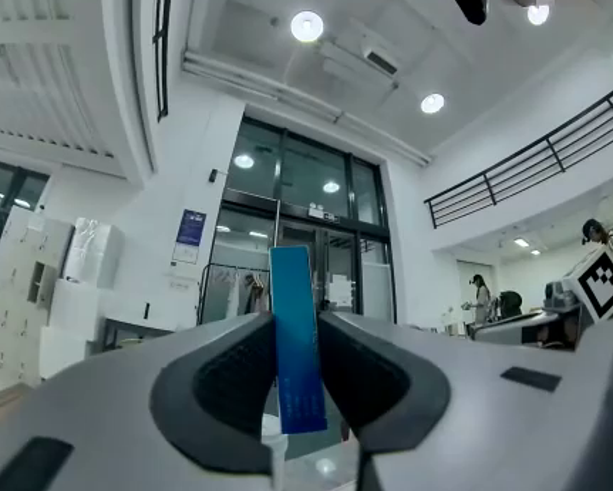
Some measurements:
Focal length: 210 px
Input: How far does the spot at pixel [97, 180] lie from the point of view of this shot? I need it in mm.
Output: About 1933 millimeters.
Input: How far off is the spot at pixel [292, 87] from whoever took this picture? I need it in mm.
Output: About 3475 millimeters.
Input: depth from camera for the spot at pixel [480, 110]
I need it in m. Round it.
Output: About 3.59 meters.
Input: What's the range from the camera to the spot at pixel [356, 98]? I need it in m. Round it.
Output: About 3.86 meters.
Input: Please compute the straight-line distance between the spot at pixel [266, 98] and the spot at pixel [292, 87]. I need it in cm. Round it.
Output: About 56 centimeters.
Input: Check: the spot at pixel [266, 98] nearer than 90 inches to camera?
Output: No.
